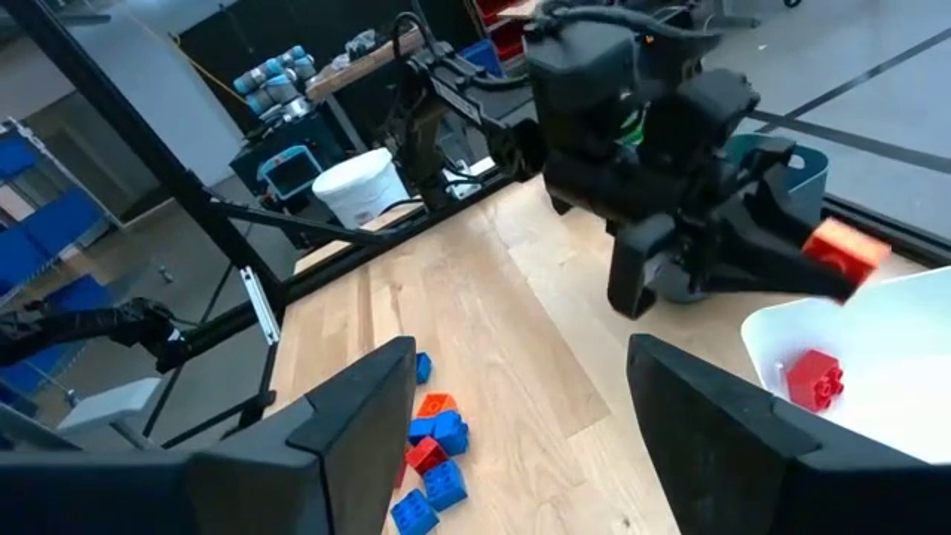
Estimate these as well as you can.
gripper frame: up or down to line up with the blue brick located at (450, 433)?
down
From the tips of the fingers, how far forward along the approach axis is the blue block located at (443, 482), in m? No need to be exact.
around 0.24 m
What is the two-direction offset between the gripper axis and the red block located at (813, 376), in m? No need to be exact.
0.23 m right and 0.14 m down
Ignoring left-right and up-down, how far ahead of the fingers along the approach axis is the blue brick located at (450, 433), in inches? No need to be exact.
around 11 in
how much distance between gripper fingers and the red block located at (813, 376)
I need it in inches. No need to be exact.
around 13 in
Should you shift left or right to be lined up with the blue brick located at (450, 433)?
left
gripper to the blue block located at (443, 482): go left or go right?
left
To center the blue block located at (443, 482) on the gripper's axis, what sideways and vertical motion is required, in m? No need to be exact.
0.04 m left and 0.27 m down
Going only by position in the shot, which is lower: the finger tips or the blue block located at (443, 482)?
the blue block located at (443, 482)
